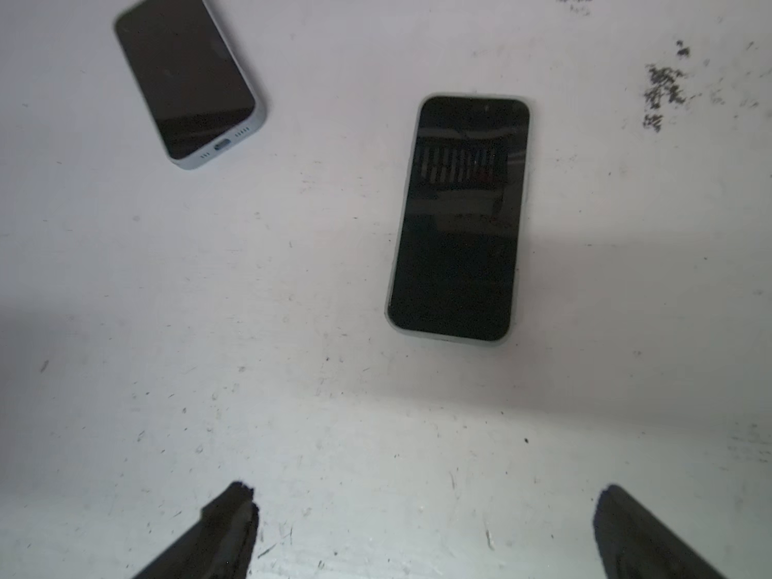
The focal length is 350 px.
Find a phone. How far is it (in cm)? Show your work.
Pixel: (458, 239)
Edges: (446, 339), (470, 97)
Size in pixels = sqrt((470 - 446)^2 + (339 - 97)^2) = 243 px
Actual size ≈ 15.1 cm
Distance = focal length * actual size / size in pixels = 350 * 15.1 / 243 = 21.7 cm
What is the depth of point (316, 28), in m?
0.266
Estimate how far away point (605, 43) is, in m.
0.238
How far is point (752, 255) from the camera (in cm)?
19.8
